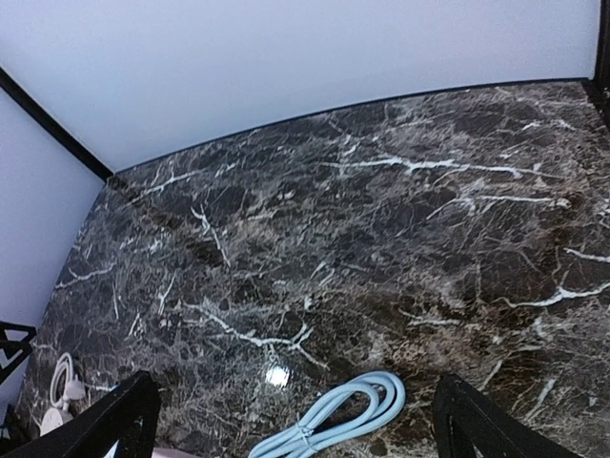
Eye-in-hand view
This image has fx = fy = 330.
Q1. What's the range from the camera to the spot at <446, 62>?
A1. approx. 41.3 cm

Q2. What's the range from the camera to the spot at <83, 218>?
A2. approx. 81.5 cm

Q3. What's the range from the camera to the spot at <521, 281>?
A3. approx. 25.5 cm

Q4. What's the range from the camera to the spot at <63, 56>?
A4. approx. 51.5 cm

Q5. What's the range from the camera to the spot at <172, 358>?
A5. approx. 38.9 cm

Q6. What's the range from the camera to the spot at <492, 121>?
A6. approx. 36.4 cm

